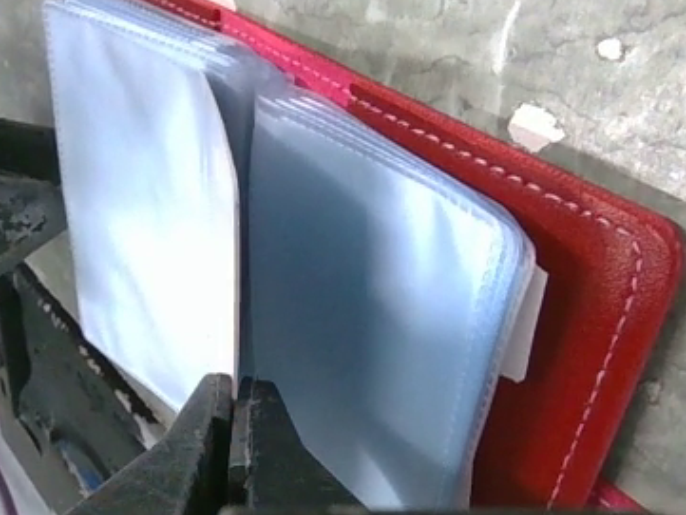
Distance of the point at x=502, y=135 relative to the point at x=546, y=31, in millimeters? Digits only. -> 16
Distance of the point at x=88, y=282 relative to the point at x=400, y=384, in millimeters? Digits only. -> 106
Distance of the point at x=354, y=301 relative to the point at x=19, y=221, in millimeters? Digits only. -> 104
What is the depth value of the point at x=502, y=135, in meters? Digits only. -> 0.119
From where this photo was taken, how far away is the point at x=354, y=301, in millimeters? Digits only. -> 140
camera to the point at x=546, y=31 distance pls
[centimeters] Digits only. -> 11.0
